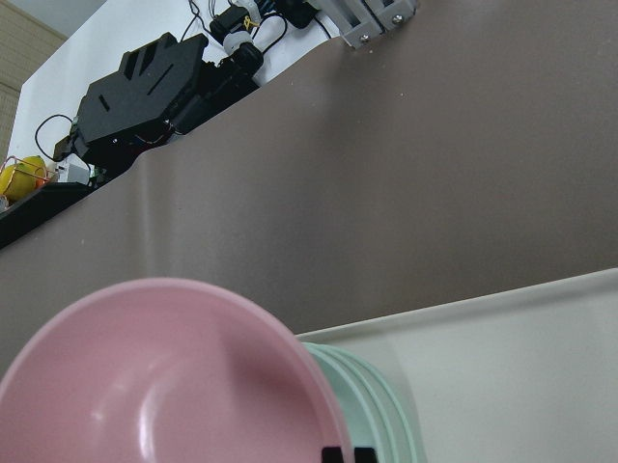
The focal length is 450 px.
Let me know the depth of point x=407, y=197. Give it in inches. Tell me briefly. Looking through the camera, point x=407, y=197 is about 13.8 inches away.
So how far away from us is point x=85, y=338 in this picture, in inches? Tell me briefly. Point x=85, y=338 lies at roughly 7.4 inches from the camera.
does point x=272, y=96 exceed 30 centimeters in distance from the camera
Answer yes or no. yes
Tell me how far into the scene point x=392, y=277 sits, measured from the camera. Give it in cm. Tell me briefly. The estimated depth of point x=392, y=277 from the camera is 34.0 centimeters.
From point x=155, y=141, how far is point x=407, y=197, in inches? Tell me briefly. The segment joining point x=155, y=141 and point x=407, y=197 has a length of 16.5 inches.
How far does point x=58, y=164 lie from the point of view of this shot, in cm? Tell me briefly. Relative to the camera, point x=58, y=164 sits at a depth of 103.7 centimeters.
